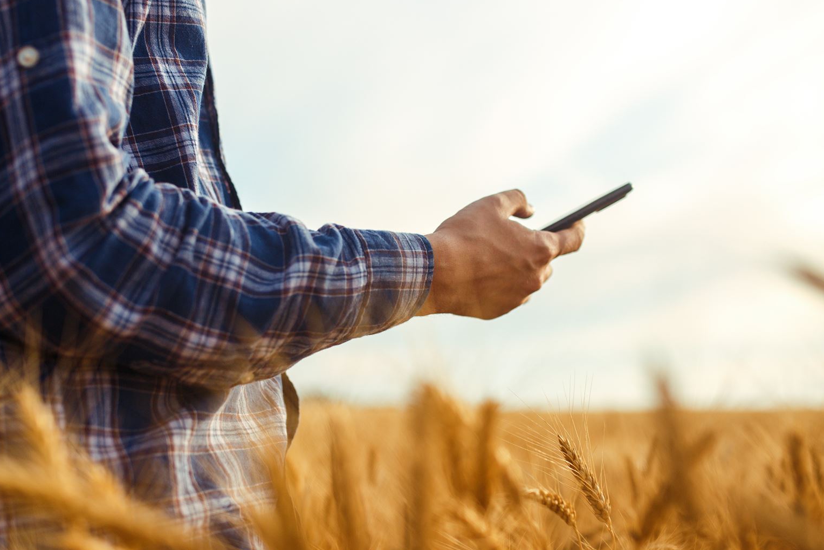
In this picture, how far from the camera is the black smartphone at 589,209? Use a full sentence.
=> In camera coordinates, the black smartphone at 589,209 has a depth of 0.702 m.
